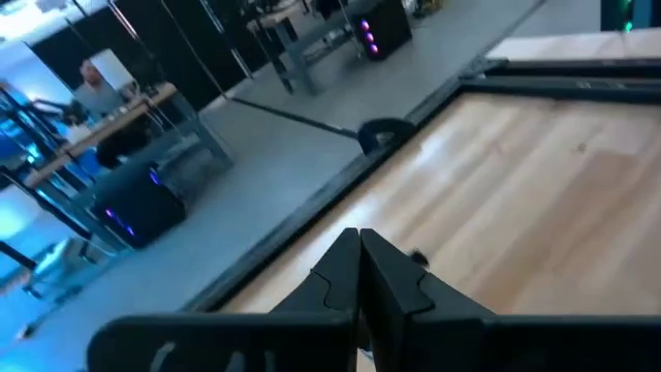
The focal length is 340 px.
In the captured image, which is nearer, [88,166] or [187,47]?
[88,166]

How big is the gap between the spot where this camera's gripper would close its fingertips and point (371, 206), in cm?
35.3

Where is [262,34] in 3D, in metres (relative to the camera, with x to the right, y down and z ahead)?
(-0.758, -1.668, 3.601)

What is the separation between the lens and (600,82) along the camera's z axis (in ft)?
1.363

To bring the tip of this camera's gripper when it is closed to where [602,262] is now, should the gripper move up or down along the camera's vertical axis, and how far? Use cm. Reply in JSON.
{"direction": "down", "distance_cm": 4.3}

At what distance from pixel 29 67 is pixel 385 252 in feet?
13.305

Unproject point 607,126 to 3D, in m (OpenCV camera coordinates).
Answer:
(0.316, -0.072, 0.380)

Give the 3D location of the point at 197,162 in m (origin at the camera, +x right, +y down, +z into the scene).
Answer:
(-1.200, -0.233, 2.964)

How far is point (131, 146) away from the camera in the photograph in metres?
2.416

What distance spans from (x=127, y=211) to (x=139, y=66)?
6.146 ft

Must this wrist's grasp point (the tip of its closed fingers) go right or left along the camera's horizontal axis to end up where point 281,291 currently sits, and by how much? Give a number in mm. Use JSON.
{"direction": "left", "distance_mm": 74}

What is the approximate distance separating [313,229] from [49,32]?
3.802m

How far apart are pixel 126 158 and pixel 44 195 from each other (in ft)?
1.787

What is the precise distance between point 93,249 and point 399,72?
9.592 feet

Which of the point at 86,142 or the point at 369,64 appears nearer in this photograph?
the point at 86,142

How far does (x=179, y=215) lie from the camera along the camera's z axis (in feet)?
8.076

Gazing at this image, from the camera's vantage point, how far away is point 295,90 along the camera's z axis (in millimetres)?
3819

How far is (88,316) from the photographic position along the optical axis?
2133 mm

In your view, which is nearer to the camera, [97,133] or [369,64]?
[97,133]

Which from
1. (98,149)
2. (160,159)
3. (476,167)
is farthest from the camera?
(160,159)

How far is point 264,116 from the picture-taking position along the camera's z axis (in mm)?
3540

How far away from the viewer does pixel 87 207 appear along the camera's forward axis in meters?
2.248

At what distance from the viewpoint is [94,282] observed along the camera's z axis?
95.52 inches

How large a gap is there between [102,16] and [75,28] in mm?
258

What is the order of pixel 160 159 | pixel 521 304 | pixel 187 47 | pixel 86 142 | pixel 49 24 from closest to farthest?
pixel 521 304, pixel 86 142, pixel 160 159, pixel 49 24, pixel 187 47

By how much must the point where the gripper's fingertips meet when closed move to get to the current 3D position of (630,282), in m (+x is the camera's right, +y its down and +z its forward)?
(0.221, 0.054, 0.147)

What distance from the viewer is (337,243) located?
0.093 m
